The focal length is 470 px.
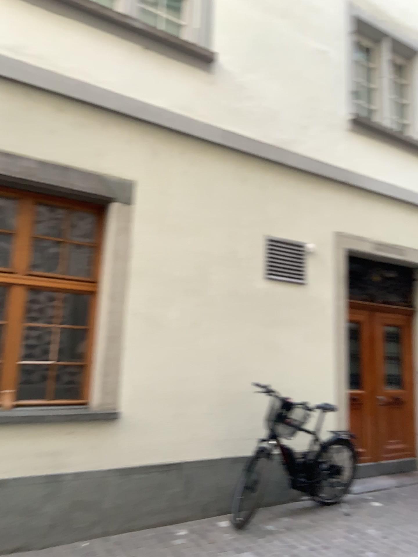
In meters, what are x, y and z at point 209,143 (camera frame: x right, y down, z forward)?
(-0.01, -1.40, 4.93)

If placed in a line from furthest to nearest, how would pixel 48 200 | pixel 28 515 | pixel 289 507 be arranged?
pixel 289 507, pixel 48 200, pixel 28 515

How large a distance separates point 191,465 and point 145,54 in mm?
4018

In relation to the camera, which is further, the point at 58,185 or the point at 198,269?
the point at 198,269

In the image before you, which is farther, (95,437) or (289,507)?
(289,507)

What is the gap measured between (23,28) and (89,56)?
0.57 m

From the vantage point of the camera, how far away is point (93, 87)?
4234mm

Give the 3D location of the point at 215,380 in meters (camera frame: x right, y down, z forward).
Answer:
(0.06, 1.03, 4.65)

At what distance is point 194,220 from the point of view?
473 cm

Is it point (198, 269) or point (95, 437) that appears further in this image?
point (198, 269)

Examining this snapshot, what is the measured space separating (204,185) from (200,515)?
10.5 feet

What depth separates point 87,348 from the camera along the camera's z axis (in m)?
4.16

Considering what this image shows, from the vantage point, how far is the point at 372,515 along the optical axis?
177 inches

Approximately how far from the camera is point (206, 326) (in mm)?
4664

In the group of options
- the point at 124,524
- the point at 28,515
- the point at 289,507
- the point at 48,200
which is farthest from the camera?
the point at 289,507

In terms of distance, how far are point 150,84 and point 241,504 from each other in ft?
13.8

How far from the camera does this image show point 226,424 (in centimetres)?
465

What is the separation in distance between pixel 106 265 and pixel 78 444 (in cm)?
152

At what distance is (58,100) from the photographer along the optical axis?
4.11 m

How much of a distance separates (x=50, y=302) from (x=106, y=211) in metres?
0.97

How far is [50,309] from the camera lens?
13.5 ft

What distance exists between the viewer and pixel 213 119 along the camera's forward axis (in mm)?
4875

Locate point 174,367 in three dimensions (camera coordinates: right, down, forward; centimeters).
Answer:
(-34, 86, 443)
